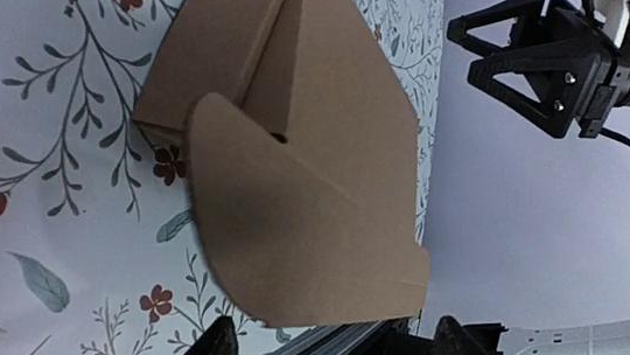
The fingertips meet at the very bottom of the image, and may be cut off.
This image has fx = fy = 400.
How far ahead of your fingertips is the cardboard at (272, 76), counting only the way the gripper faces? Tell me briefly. Around 6.0 cm forward.
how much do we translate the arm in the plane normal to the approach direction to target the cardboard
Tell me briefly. Move 2.1 cm left and 5.1 cm up.
